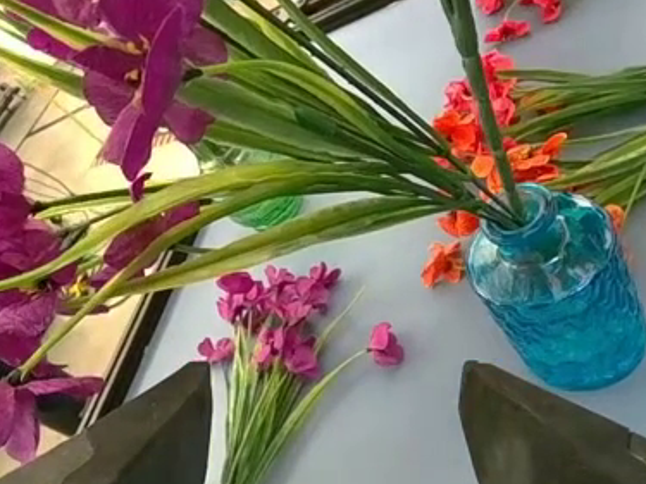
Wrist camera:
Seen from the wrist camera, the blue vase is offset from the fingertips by 9.7 cm to the right.
